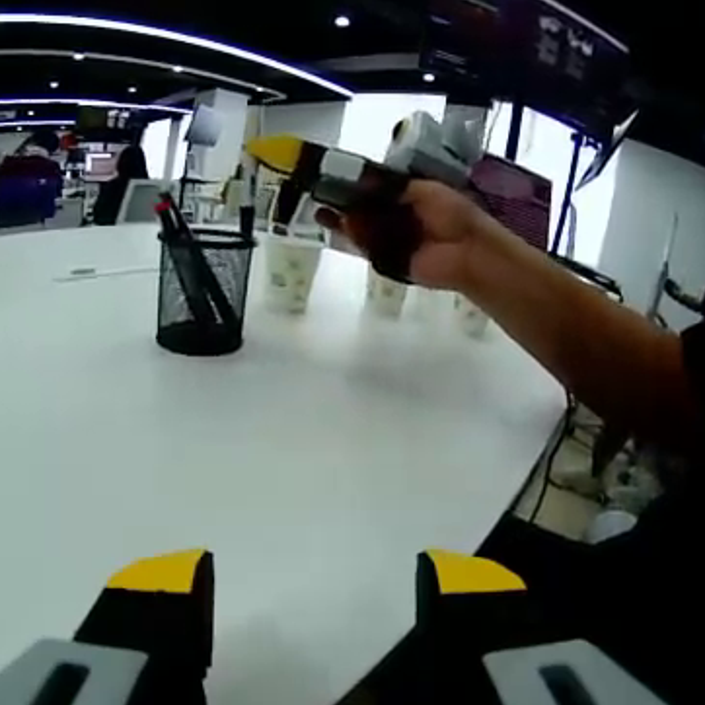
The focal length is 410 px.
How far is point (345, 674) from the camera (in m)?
0.121
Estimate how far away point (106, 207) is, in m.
2.432
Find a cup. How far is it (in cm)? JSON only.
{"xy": [293, 258], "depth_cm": 45.9}
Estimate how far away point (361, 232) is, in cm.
32.9
